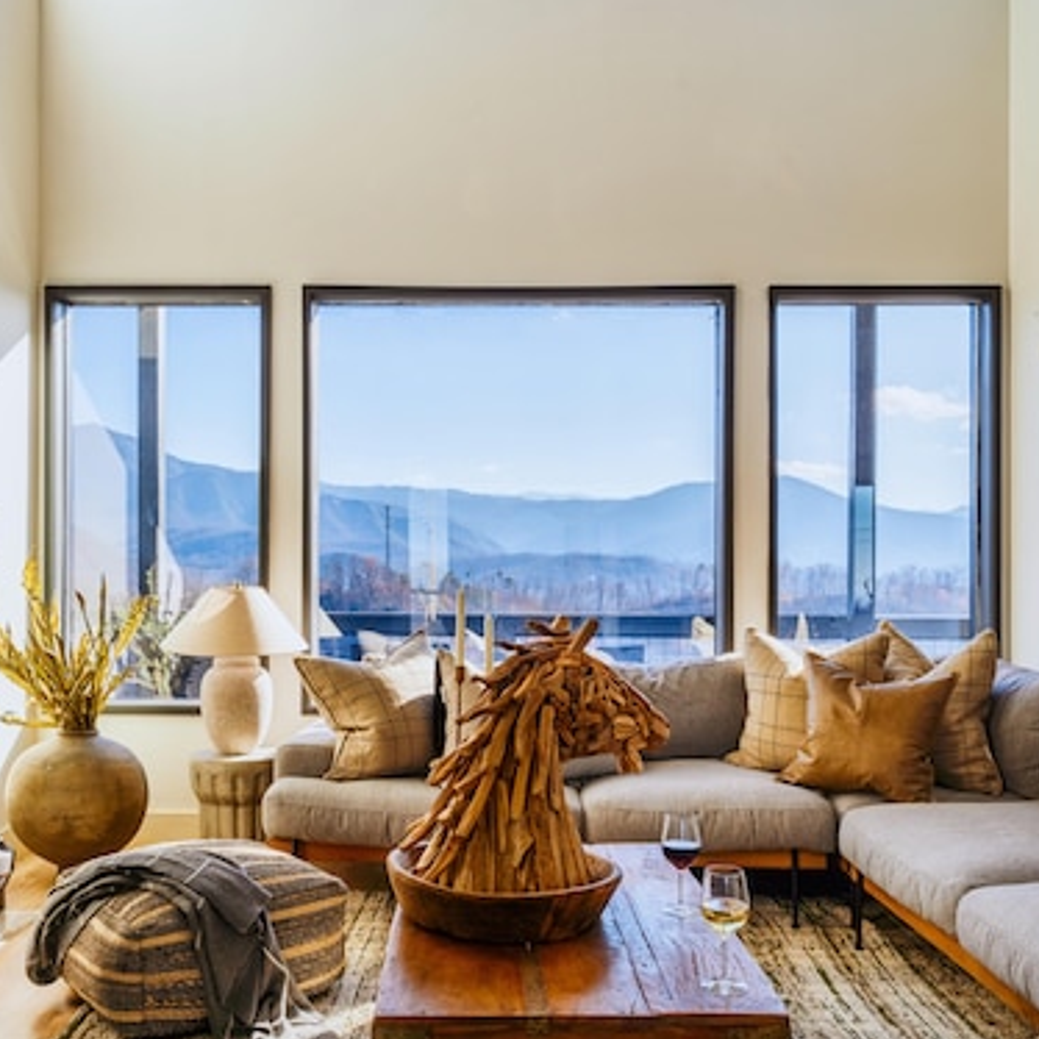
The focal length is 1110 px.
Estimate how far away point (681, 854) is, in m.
2.10
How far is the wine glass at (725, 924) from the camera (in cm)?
191.9
